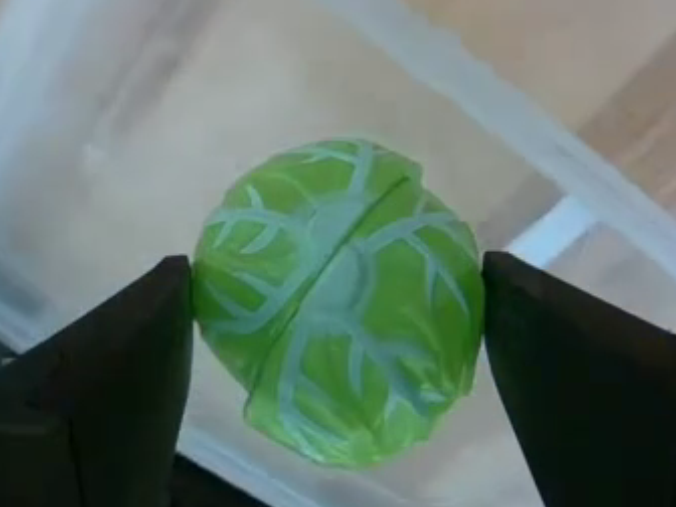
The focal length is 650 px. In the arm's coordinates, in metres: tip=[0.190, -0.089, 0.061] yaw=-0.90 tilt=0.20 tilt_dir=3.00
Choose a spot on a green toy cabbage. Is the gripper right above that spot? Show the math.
Green toy cabbage: at (341, 330)
Going straight down, the gripper lands at: (334, 284)
Error right in the picture: about 0.002 m
Error up in the picture: about 0.005 m (measured parallel to the ground, though from here the point appears below the landing spot)
Picture right, in the arm's axes = (cos(yaw), sin(yaw)) = (cos(-0.90), sin(-0.90)) = (0.622, -0.783)
Picture up, in the arm's axes = (-sin(yaw), cos(yaw)) = (0.783, 0.622)
Move = error right * picture right + error up * picture up = 0.002 * (0.622, -0.783) + 0.005 * (0.783, 0.622) = (0.005, 0.002) m
Target = tip + move = (0.190, -0.089) + (0.005, 0.002) = (0.195, -0.087) m
Distance to move = sqrt(0.005^2 + 0.002^2) = 0.005 m
Lined up (within 0.02 m)? 0.005 < 0.02, so yes
